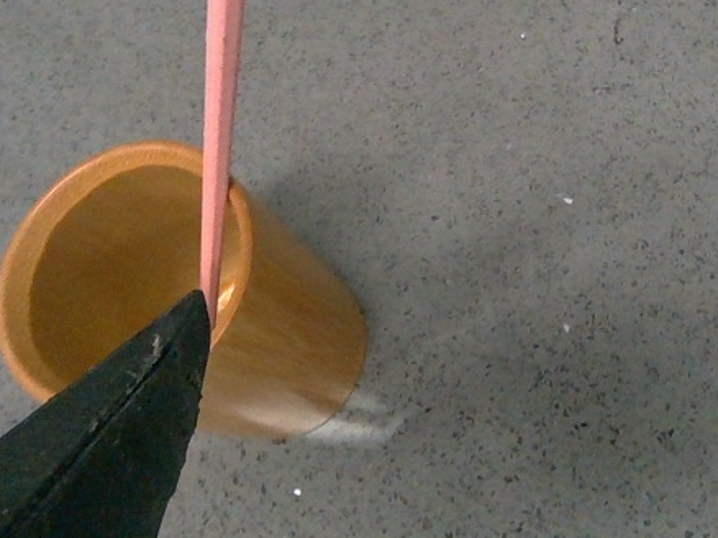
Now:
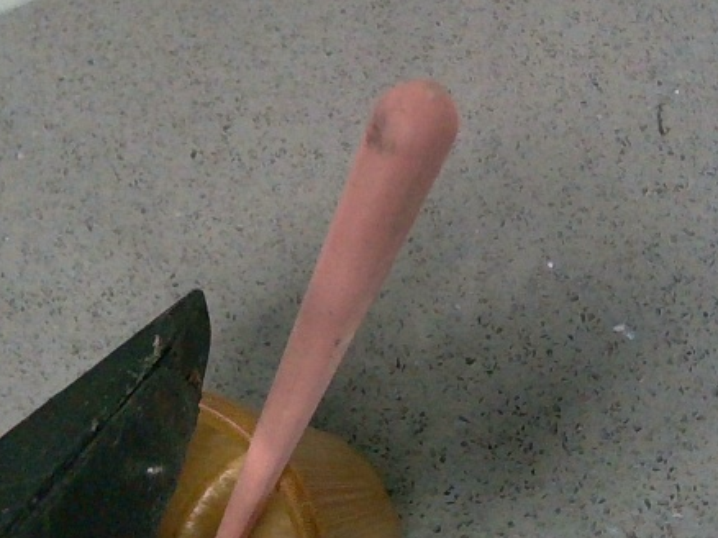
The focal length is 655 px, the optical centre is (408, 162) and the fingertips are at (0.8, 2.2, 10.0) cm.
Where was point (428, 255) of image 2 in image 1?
[410, 137]
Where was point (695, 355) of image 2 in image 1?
[622, 217]
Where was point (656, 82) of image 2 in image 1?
[617, 1]
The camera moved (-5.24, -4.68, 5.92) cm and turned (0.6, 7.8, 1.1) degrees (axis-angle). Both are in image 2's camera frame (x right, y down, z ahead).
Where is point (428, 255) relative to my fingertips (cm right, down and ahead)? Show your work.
Same point in image 1: (410, 137)
Lens distortion: small
Without the rotation = (410, 137) rotated by (-0.6, -7.8, -1.1) degrees = (320, 145)
Parallax in y = 145 - 255 = -110 px
Pixels from centre = 145 - 162 = -17 px
Depth = (focal length * move down - pixels from centre * move ahead) / parallax = (655 * (-4.68) - (-17) * 5.92) / (-110) = (-3065.4 - (-100.64)) / (-110) = -2964.76 / (-110) = 27.0 cm
Right of the camera = (x - centre x) * depth / focal length = (428 - 408) * 27.0 / 655 = 0.8 cm
Down from the camera = (y - centre y) * depth / focal length = (255 - 162) * 27.0 / 655 = 3.8 cm
From the fingertips = (right, down, depth) - fingertips = (0.8, 3.8, 27.0) - (0.8, 2.2, 10.0) = (0.0, 1.6, 17.0) cm
Would closing now pinch that exact spot? no
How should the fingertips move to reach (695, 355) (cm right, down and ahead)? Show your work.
Same point in image 1: (622, 217)
Lens distortion: small
Without the rotation = (622, 217) rotated by (-0.6, -7.8, -1.1) degrees = (528, 219)
Parallax in x = 528 - 695 = -167 px
Pixels from centre = 528 - 408 = 120 px
Depth = (focal length * move right - pixels from centre * move ahead) / parallax = (655 * (-5.24) - 120 * 5.92) / (-167) = (-3432.2 - 710.4) / (-167) = -4142.6 / (-167) = 24.8 cm
Right of the camera ≈ 11.0 cm
Down from the camera ≈ 7.4 cm
From the fingertips = (right, down, depth) - fingertips = (11.0, 7.4, 24.8) - (0.8, 2.2, 10.0) = (10.2, 5.2, 14.8) cm
Would closing now pinch that exact spot? no
